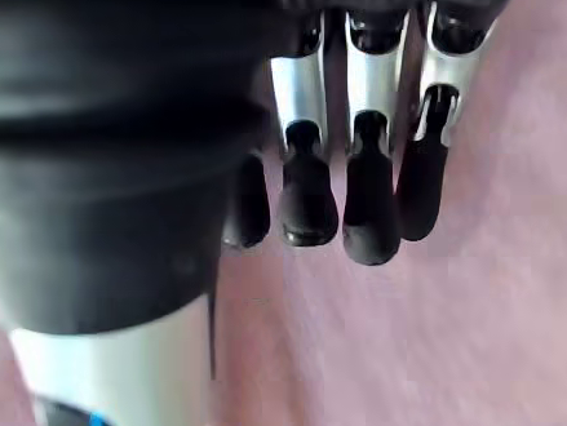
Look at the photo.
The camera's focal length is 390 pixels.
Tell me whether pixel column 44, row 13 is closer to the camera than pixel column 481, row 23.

yes

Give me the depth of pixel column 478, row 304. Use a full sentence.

The photo places pixel column 478, row 304 at a depth of 12.5 cm.

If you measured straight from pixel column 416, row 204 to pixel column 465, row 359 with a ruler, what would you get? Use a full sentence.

The distance from pixel column 416, row 204 to pixel column 465, row 359 is 5.7 cm.

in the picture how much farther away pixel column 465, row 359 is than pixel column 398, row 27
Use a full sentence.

The distance from the camera to pixel column 465, row 359 exceeds that to pixel column 398, row 27 by 2.3 cm.

